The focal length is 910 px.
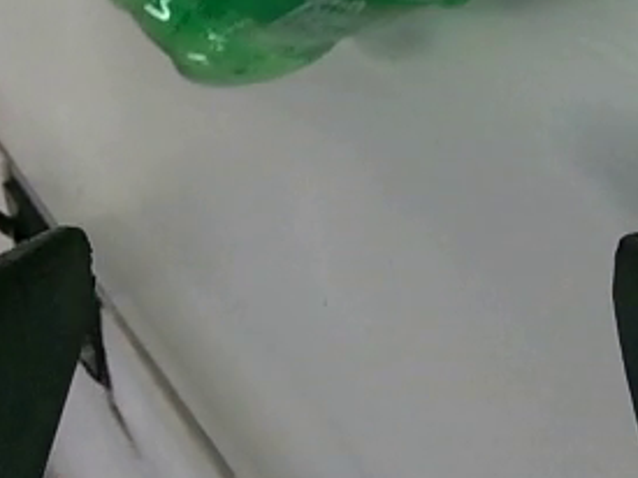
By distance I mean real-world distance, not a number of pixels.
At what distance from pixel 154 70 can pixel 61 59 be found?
0.145 m

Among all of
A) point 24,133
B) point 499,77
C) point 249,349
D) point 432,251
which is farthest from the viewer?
point 24,133

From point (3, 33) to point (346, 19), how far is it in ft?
1.667

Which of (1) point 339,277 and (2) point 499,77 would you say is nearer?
(2) point 499,77

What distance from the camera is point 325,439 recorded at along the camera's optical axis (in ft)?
1.189

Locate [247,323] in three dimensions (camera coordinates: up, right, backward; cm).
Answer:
(-3.5, -3.0, -39.5)

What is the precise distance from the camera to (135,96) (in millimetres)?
414

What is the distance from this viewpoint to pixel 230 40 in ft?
0.588

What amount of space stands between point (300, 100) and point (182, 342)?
24.1 cm

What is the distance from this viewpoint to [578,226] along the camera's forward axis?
0.191 m

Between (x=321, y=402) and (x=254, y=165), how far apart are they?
3.72 inches

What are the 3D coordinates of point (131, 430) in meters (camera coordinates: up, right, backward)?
(-0.132, -0.130, -0.667)

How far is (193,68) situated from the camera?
0.657ft

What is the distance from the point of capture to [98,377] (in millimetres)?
684

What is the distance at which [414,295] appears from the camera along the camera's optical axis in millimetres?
263

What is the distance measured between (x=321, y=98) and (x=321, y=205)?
4.0cm

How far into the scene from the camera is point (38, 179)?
67.7 cm

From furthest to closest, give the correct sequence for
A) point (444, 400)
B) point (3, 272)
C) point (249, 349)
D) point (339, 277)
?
point (249, 349)
point (339, 277)
point (444, 400)
point (3, 272)

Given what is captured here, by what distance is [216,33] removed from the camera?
17.9 centimetres

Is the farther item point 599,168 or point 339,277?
point 339,277

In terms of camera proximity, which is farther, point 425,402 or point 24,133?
point 24,133

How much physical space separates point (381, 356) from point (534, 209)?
0.107 metres

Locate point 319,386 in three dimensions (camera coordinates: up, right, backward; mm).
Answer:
(-54, 1, -348)
